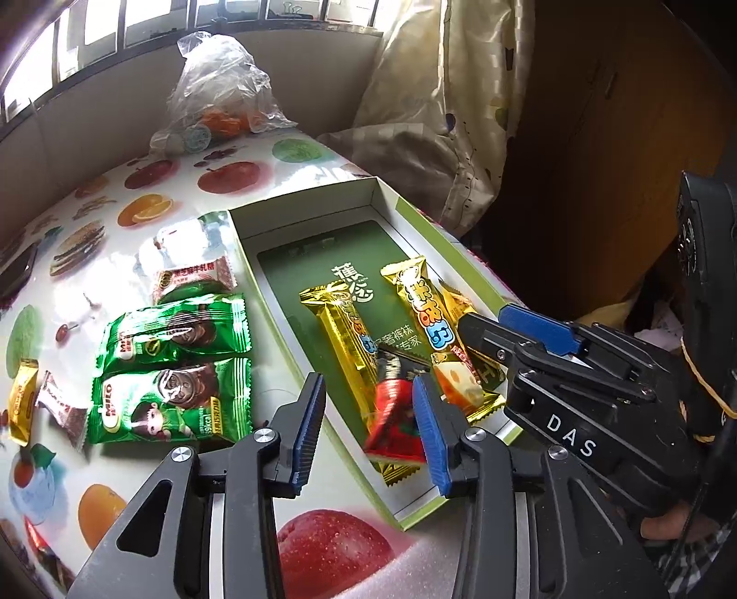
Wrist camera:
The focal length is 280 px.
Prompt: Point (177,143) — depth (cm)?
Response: about 30.7cm

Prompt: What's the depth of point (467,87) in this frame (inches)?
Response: about 16.5in

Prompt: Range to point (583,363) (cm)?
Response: about 12.7cm

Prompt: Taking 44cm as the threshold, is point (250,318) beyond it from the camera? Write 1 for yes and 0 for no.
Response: 0

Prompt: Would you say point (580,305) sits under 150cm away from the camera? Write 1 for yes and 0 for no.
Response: 1

